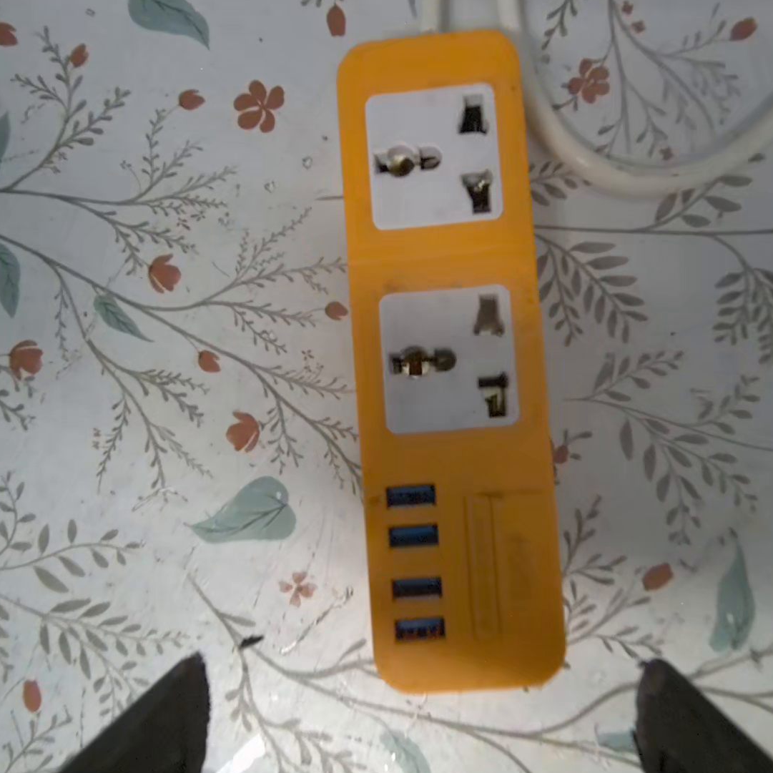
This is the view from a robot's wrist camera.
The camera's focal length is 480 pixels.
Operator: Relative to the TCP, is the orange power strip at (467,613) off to the right?
Robot: yep
Operator: Given the gripper's current pointing direction, how far ahead of the fingertips is the orange power strip at (467,613)?
Robot: roughly 2.5 cm
